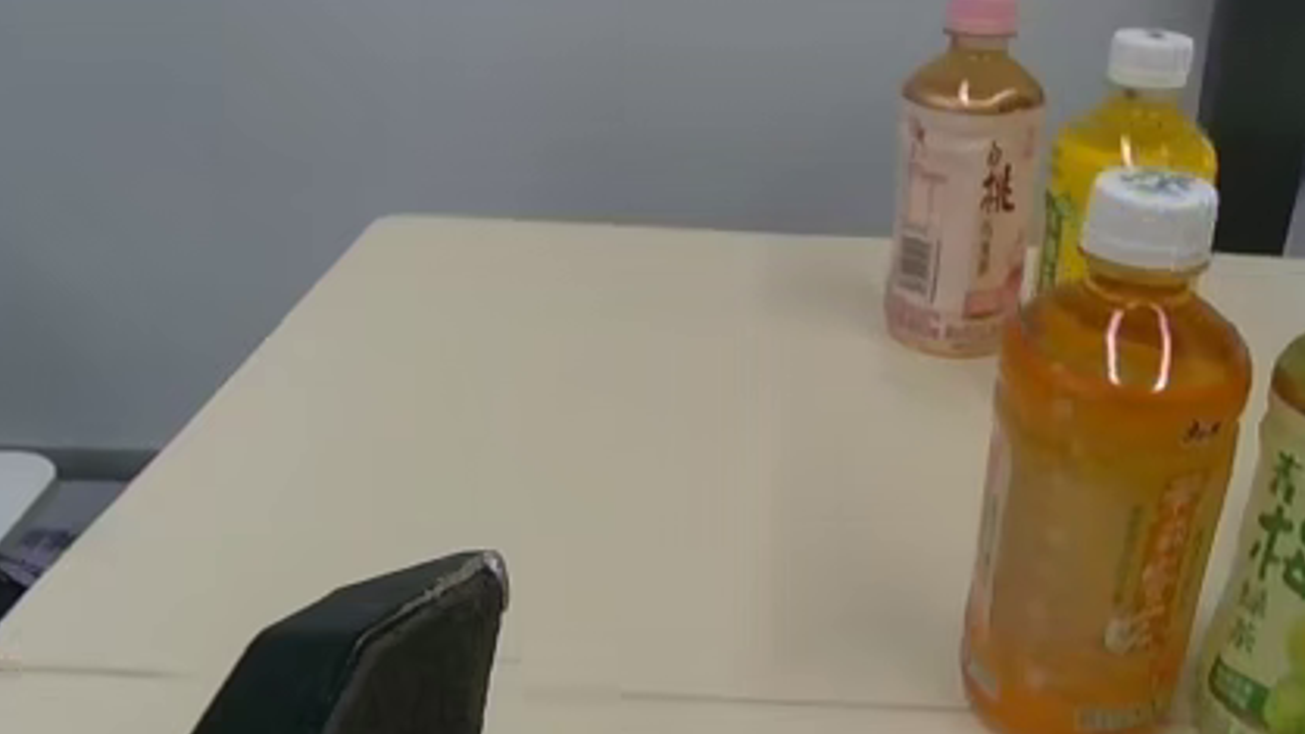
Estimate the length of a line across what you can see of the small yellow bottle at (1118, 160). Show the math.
Actual size ≈ 5.7 cm
Edge pixels: (1053, 155), (1215, 168)
Apparent size = √((1215 − 1053)² + (168 − 155)²) = 163 px
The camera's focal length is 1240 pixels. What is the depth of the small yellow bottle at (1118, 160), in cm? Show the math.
Depth = focal length × actual size / apparent size = 1240 × 5.7 / 163 = 43.4 cm
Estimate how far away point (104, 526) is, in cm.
41.9
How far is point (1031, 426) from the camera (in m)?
0.293
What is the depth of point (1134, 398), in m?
0.279
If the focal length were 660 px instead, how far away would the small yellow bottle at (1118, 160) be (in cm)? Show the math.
Depth = focal length × actual size / apparent size = 660 × 5.7 / 163 = 23.1 cm
